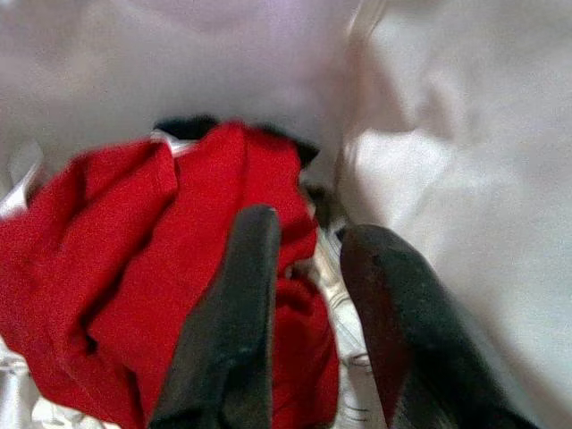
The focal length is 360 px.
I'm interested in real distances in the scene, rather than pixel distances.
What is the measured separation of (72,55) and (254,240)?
0.700 ft

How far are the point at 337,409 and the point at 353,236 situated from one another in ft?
0.395

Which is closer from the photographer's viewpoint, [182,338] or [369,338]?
[182,338]

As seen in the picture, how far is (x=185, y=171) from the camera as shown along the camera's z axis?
209 millimetres

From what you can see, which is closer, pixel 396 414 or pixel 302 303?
pixel 396 414

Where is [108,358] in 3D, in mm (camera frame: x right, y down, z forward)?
(-81, 70, 168)

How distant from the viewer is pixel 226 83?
221 millimetres

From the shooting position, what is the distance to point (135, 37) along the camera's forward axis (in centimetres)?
21.0

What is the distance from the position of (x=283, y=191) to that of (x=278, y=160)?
0.025 metres

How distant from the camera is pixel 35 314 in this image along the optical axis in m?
0.171

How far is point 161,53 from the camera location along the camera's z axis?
216 mm

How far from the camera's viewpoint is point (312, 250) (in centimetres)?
20.1

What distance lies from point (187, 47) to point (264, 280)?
0.181 metres

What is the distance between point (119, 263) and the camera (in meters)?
0.180

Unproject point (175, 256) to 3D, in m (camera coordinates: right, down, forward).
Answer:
(-0.051, 0.023, 0.173)

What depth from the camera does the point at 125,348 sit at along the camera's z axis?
0.159 m

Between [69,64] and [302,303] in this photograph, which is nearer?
[302,303]

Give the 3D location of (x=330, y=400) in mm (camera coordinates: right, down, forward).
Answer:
(23, 93, 173)

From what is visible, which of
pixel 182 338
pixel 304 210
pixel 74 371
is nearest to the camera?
pixel 182 338

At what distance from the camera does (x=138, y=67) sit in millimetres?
231

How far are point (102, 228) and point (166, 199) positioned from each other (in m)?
0.035

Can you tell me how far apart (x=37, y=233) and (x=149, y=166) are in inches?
2.65

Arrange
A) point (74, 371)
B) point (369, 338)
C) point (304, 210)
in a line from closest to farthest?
point (369, 338), point (74, 371), point (304, 210)
